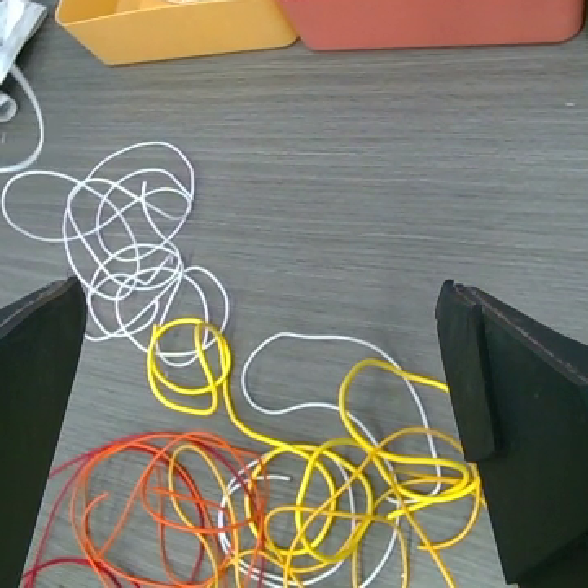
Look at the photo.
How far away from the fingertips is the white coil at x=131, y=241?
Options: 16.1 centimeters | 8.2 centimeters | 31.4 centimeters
31.4 centimeters
